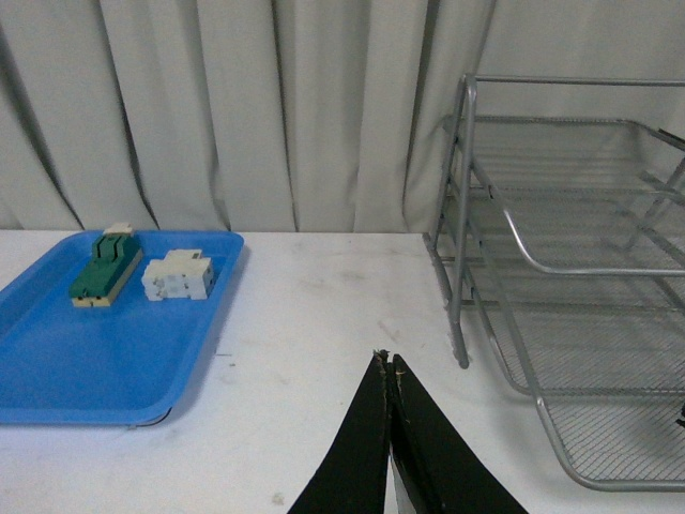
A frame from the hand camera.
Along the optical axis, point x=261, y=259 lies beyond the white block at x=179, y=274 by 10.3 centimetres.
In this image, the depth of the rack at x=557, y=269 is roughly 32.7 centimetres.
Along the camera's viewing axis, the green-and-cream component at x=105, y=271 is 55.1 centimetres out.
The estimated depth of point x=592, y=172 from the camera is 59.1 centimetres.
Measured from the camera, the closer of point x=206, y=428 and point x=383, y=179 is point x=206, y=428.
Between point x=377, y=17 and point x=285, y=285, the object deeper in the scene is point x=285, y=285.
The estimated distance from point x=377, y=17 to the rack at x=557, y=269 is 35.6 centimetres.
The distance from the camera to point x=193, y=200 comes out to 64.4 centimetres.
